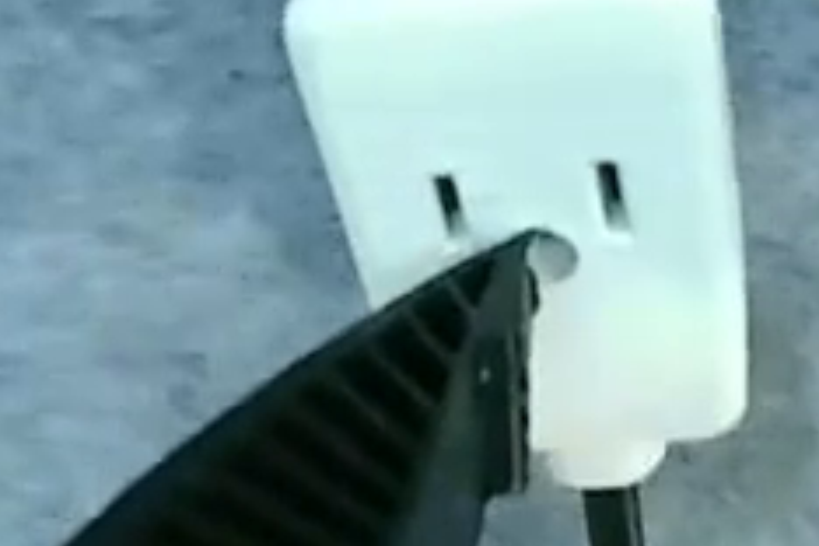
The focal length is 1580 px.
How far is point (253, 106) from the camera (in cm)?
15.4
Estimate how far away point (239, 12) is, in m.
0.148
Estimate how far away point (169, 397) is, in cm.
17.6
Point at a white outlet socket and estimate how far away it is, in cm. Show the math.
Position in the image: (519, 134)
Opposite edges: (333, 194), (733, 149)
Span in pixels = sqrt((733 - 333)^2 + (194 - 149)^2) = 403 px
True span ≈ 3.4 cm
Depth = focal length * true span / span in pixels = 1580 * 3.4 / 403 = 13.3 cm
